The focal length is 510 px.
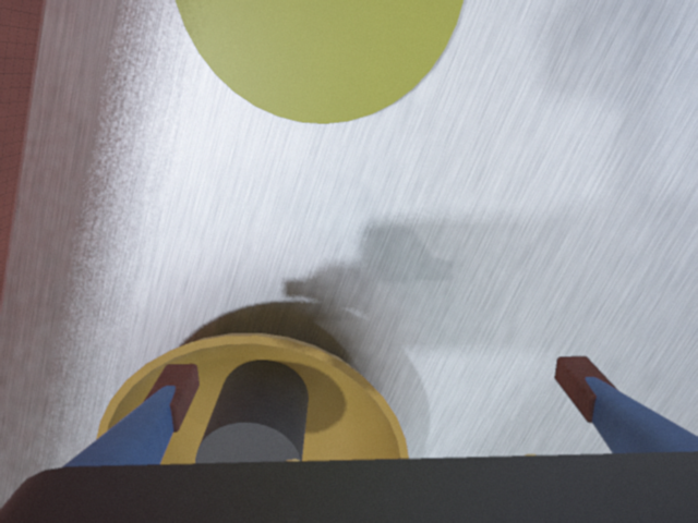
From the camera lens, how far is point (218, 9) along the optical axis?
6.14 inches

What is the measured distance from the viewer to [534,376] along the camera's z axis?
0.679 feet

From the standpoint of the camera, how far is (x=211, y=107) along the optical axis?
0.170 m

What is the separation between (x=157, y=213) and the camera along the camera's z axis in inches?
7.16

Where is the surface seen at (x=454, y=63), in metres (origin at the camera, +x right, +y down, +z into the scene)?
(0.034, -0.064, 0.166)

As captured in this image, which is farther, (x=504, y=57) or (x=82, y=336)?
(x=82, y=336)

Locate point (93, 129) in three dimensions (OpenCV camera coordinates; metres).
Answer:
(-0.086, -0.045, 0.172)

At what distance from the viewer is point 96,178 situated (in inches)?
6.98

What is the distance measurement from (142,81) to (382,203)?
0.293 feet

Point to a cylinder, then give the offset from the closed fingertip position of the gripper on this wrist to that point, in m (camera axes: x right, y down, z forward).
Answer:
(257,416), offset (-0.037, 0.021, 0.028)

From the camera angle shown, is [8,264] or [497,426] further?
[497,426]

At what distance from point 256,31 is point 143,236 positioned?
3.23 inches

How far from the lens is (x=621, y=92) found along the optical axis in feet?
0.556

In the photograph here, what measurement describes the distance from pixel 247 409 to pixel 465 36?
0.457 ft

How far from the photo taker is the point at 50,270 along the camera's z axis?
18.9cm

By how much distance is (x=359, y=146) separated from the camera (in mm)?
175

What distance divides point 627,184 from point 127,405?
0.194 meters

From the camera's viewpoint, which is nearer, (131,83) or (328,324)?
(131,83)
